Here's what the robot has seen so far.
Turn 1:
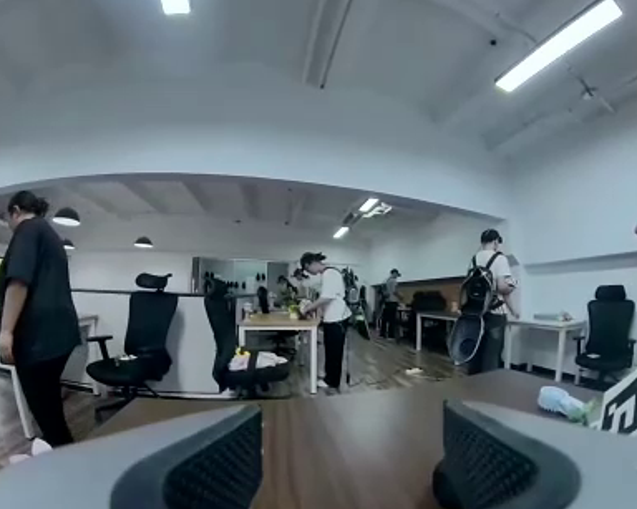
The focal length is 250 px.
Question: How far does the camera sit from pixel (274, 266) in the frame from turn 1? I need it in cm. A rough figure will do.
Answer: 550

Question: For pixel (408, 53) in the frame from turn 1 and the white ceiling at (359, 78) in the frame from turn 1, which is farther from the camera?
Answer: white ceiling at (359, 78) in the frame from turn 1

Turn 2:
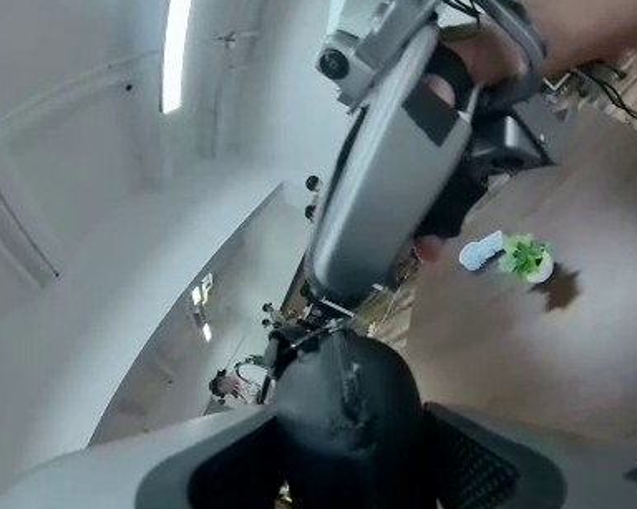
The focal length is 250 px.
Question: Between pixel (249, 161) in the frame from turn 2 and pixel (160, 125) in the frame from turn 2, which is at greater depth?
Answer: pixel (249, 161) in the frame from turn 2

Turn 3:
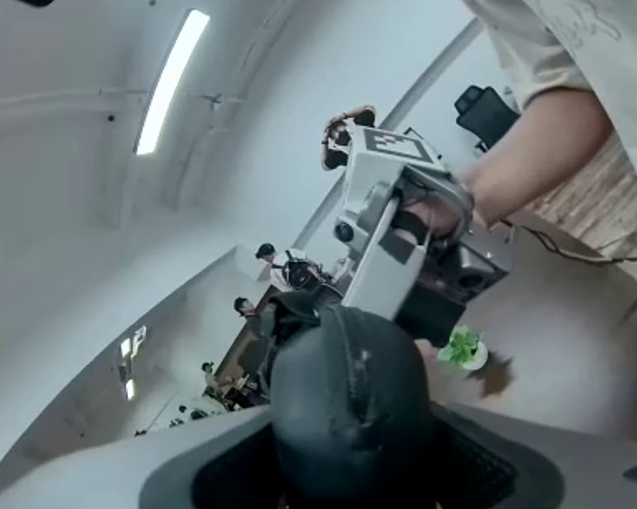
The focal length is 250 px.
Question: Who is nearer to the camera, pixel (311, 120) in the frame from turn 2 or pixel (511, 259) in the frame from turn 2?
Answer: pixel (511, 259) in the frame from turn 2

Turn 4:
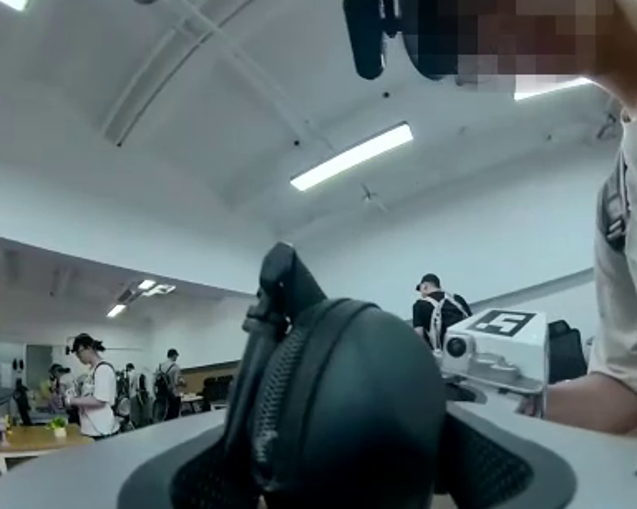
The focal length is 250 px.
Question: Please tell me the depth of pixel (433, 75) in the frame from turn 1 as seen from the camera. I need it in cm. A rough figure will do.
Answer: 232

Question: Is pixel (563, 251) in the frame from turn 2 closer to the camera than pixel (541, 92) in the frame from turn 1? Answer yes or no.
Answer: yes

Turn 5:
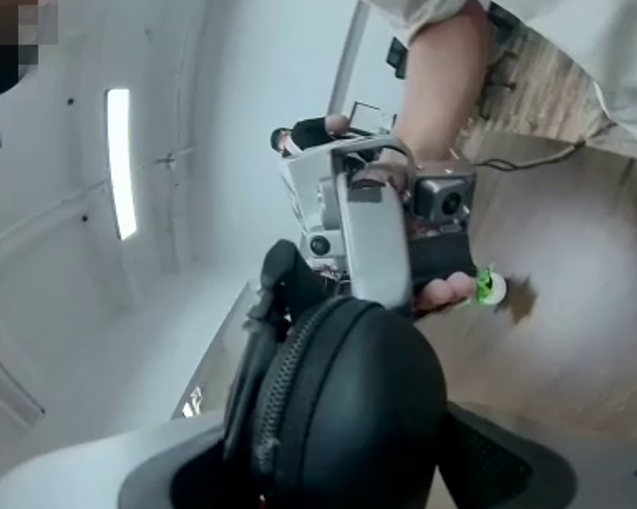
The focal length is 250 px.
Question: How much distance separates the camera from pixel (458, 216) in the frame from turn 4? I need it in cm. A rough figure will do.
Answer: 289

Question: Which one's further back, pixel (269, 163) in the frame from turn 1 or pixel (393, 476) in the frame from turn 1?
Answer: pixel (269, 163) in the frame from turn 1

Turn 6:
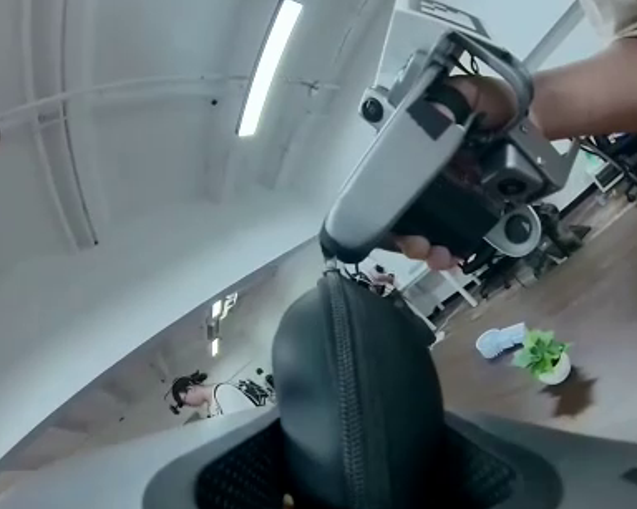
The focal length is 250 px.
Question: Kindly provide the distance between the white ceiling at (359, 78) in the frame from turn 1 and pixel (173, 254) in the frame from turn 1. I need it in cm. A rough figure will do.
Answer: 505

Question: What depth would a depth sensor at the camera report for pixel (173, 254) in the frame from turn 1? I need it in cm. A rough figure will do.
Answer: 542

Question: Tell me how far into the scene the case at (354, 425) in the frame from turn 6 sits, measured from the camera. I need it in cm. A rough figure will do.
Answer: 7

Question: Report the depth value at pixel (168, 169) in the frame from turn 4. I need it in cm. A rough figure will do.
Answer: 264

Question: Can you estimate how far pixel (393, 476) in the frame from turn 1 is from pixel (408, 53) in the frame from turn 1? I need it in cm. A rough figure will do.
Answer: 314

